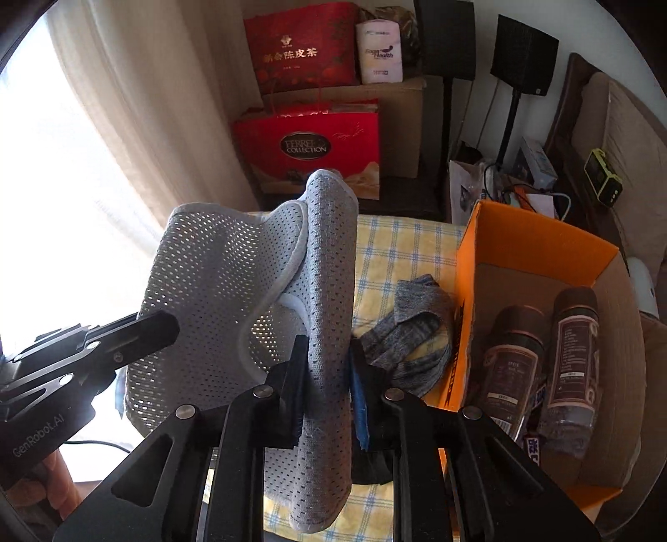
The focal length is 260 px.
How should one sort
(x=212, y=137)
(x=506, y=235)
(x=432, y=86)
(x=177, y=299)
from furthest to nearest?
(x=432, y=86)
(x=212, y=137)
(x=506, y=235)
(x=177, y=299)

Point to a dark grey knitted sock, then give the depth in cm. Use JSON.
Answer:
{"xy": [413, 334], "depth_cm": 24.4}

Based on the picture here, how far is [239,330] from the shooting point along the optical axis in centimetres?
15.3

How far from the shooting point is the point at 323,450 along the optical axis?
9.1 cm

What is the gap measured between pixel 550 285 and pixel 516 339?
144mm

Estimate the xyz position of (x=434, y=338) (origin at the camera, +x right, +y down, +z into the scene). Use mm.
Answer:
(107, 57, 242)

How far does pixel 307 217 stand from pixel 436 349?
18.8cm

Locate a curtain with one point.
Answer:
[125,104]

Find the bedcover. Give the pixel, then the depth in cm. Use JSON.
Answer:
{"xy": [400, 250], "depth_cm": 30.6}

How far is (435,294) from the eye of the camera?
23.4 cm

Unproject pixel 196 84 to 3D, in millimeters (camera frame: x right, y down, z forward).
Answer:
(-220, -327, 287)

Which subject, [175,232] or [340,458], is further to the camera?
[175,232]

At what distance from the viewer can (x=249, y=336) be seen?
153mm

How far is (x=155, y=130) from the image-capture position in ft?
0.858

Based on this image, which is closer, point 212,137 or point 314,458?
point 314,458

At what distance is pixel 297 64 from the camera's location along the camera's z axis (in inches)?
14.26

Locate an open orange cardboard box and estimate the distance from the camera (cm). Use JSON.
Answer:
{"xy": [538, 234], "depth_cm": 20.8}

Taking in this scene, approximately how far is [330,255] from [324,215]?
0.021m

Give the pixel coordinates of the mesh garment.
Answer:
(217,284)

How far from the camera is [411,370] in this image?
0.223 metres

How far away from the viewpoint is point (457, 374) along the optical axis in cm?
16.3

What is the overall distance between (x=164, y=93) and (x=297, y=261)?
36.6 centimetres
